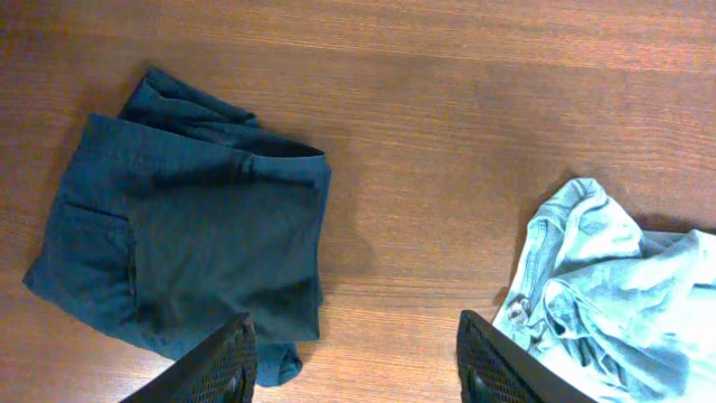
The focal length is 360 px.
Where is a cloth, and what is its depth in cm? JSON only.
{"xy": [182, 231], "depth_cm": 31.8}
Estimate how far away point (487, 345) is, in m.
0.073
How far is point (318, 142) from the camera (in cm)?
39.5
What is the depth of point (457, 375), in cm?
38.0
